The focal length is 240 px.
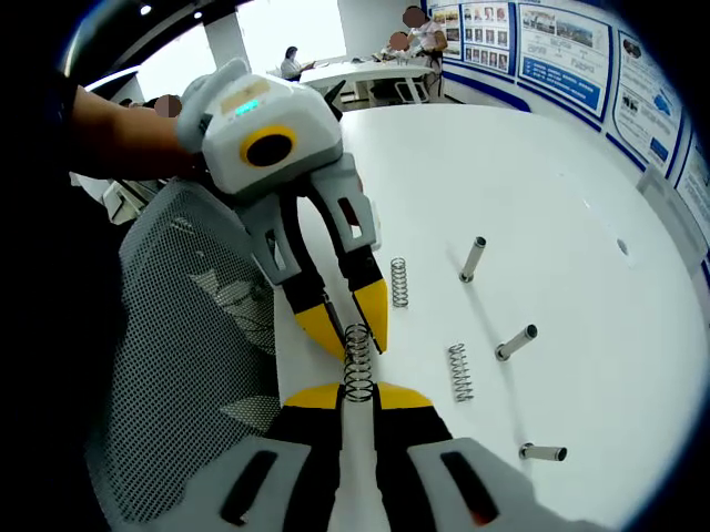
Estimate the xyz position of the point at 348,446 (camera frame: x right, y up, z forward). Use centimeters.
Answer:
(-0.9, -14.5, 15.9)

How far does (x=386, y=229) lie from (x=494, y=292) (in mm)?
149

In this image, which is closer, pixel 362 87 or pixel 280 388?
pixel 280 388

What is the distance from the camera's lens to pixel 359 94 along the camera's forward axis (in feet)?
9.69

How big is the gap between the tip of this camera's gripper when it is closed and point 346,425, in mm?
81

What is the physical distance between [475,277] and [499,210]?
13.6 centimetres

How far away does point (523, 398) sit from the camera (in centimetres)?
15.5

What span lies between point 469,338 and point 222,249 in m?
0.28

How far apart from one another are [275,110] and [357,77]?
206.9 centimetres

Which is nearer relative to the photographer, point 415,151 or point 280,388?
point 280,388

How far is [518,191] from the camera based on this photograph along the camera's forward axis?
1.018ft

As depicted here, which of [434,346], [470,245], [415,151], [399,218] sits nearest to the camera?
[434,346]

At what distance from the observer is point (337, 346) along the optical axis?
0.465 feet

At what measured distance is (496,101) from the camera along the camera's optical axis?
192.8cm

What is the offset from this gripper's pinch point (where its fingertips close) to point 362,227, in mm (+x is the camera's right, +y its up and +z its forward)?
(-2, 90, 13)

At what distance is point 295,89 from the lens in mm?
77

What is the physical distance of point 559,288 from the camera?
0.21 meters

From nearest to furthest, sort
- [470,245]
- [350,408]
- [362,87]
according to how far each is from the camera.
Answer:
1. [350,408]
2. [470,245]
3. [362,87]

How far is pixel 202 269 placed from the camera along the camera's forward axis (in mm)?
210

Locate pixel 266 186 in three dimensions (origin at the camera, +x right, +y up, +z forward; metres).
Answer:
(-0.056, 0.053, 0.128)

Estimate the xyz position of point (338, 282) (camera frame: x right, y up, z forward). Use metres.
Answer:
(-0.022, -0.008, 0.253)

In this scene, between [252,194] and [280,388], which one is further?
[280,388]

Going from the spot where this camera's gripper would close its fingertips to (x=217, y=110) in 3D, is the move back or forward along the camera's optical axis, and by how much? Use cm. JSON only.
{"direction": "back", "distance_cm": 5.0}

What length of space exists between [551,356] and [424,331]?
14.6 cm

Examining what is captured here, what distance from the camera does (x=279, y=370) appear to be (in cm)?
20.4

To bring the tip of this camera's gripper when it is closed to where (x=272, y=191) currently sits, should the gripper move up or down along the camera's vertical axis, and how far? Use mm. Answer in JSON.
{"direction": "up", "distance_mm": 115}

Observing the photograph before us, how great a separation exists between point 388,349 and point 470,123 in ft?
2.04
